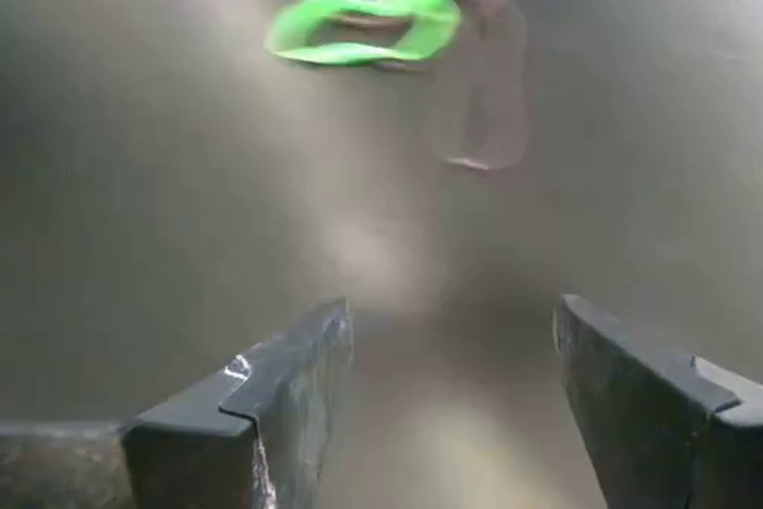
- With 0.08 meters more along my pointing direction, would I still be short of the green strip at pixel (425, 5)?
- Yep
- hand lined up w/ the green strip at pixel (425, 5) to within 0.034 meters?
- Nope
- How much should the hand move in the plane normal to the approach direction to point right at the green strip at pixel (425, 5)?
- Left: 0.007 meters and up: 0.079 meters
